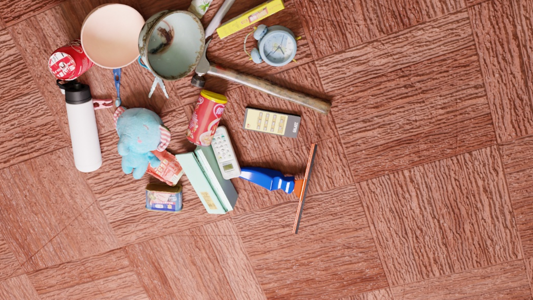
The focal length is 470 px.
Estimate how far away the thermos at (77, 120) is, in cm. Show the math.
Opposite edges: (72, 80), (92, 171)
Actual size across the view ~ 23.6 cm
Size in pixels = sqrt((92 - 72)**2 + (171 - 80)**2) = 93 px
Distance = focal length * actual size / size in pixels = 470 * 23.6 / 93 = 119.3 cm
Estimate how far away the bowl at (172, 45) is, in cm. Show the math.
Opposite edges: (171, 10), (171, 80)
Actual size across the view ~ 15.8 cm
Size in pixels = 80 - 10 = 70 px
Distance = focal length * actual size / size in pixels = 470 * 15.8 / 70 = 106.1 cm
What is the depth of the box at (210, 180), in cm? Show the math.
Opposite edges: (196, 147), (232, 210)
Actual size across the view ~ 18.2 cm
Size in pixels = sqrt((232 - 196)**2 + (210 - 147)**2) = 73 px
Distance = focal length * actual size / size in pixels = 470 * 18.2 / 73 = 117.2 cm
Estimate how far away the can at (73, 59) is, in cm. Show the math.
Opposite edges: (51, 72), (84, 52)
Actual size across the view ~ 9.0 cm
Size in pixels = sqrt((84 - 51)**2 + (72 - 52)**2) = 39 px
Distance = focal length * actual size / size in pixels = 470 * 9.0 / 39 = 108.5 cm
